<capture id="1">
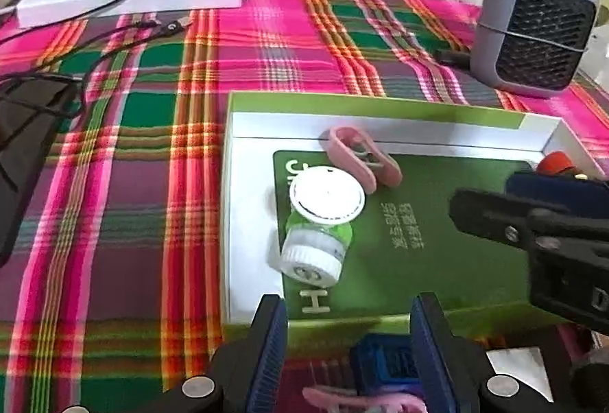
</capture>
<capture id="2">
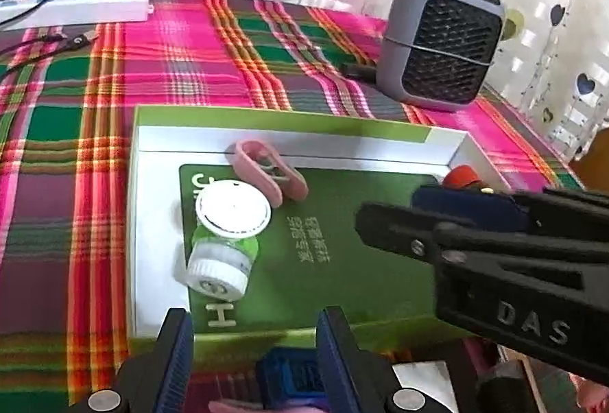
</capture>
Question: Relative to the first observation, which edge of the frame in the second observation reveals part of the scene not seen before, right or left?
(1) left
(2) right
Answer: 2

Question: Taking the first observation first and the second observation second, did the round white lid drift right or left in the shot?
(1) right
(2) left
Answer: 2

